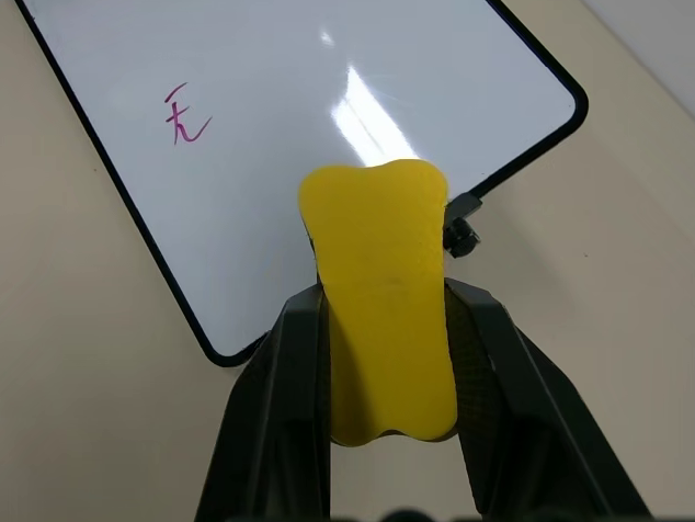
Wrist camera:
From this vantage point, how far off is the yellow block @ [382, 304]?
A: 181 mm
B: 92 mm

B

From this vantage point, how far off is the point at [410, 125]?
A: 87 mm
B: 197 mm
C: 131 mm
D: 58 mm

B

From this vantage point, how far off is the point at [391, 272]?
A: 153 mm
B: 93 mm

B

